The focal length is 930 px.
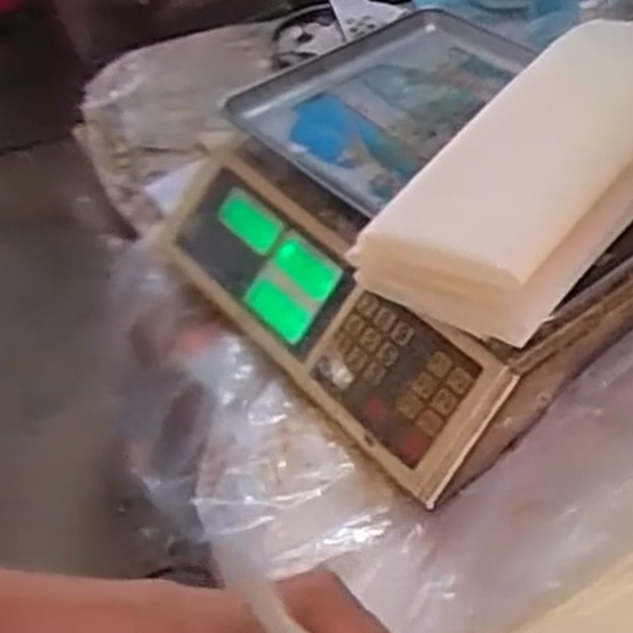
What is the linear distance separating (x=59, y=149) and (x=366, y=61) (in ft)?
3.55

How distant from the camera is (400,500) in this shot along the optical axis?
1.869 feet

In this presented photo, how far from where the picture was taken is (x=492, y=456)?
57.4cm

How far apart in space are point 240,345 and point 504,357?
215 mm

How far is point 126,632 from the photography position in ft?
1.44

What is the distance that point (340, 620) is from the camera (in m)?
0.43

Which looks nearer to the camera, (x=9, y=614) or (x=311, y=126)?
(x=9, y=614)

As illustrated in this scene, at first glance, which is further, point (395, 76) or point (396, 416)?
point (395, 76)

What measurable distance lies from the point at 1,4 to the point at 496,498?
1589 millimetres

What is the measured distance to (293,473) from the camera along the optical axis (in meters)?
0.60

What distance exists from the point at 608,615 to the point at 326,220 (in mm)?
318

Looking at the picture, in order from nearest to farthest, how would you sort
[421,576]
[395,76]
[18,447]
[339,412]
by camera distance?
1. [421,576]
2. [339,412]
3. [395,76]
4. [18,447]

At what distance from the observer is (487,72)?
74.5 centimetres

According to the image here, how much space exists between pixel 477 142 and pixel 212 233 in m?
0.25

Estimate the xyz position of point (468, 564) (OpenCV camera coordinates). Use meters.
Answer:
(0.088, 0.144, 0.540)

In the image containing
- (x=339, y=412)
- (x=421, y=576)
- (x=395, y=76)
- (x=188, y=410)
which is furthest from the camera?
(x=395, y=76)

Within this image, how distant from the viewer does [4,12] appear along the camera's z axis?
5.894 ft

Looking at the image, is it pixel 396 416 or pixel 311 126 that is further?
pixel 311 126

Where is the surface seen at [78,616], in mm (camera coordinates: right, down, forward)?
(-111, 141, 440)

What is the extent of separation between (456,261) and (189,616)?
8.83 inches

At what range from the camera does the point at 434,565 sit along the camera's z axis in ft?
1.77

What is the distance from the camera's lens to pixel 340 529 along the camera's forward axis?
22.08 inches

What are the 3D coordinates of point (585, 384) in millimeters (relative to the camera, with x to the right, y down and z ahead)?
(174, 44, 598)
